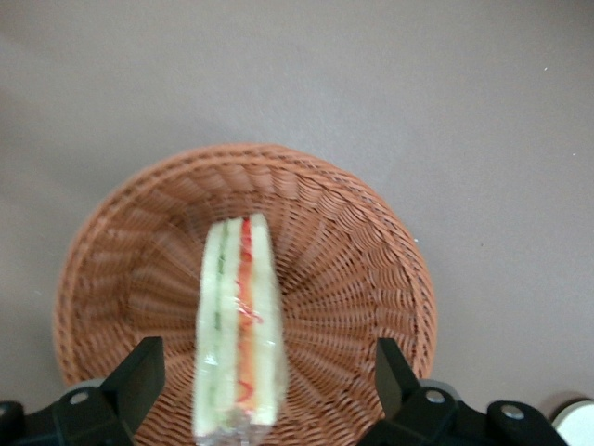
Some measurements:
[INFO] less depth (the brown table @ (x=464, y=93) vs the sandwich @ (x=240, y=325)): The sandwich.
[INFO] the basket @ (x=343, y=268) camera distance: 313 mm.
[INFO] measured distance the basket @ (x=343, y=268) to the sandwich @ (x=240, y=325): 114 mm.
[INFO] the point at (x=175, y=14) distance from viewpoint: 290 mm.
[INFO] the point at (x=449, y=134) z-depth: 312 mm.
